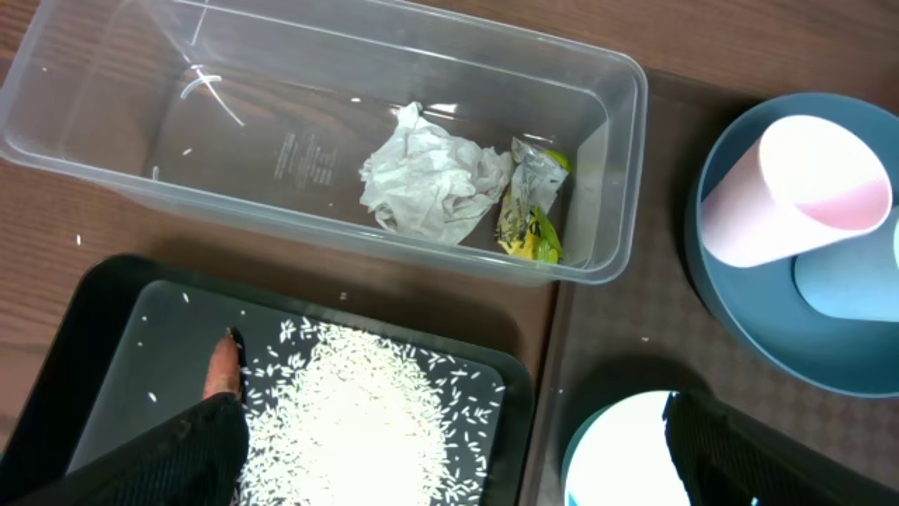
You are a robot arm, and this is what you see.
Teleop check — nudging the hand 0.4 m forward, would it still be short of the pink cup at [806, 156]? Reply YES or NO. NO
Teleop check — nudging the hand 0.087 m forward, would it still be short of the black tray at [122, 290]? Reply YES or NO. YES
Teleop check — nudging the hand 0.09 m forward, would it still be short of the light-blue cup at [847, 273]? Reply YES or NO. YES
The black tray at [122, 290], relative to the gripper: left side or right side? left
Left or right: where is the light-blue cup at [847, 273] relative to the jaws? right
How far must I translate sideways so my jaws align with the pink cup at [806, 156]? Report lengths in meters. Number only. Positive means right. +0.210
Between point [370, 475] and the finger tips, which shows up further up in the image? the finger tips
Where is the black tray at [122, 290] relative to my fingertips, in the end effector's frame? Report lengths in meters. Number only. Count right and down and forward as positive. [-0.208, +0.074, +0.174]
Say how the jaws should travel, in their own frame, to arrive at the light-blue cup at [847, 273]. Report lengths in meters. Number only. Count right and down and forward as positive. [+0.247, +0.063, +0.178]
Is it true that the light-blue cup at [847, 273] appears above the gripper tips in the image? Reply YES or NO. YES
